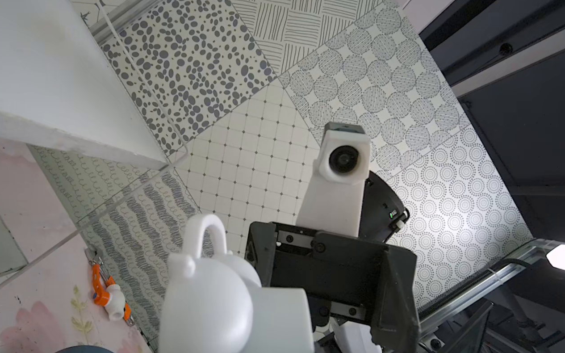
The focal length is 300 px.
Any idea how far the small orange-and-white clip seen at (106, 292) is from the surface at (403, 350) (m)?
around 0.616 m

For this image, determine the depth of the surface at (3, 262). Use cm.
around 23.7 cm

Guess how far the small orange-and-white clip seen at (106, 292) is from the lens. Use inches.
around 22.6 in

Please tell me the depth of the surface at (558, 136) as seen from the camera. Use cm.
around 272.7 cm

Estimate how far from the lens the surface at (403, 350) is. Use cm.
around 16.4 cm

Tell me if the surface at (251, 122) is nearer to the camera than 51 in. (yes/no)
yes

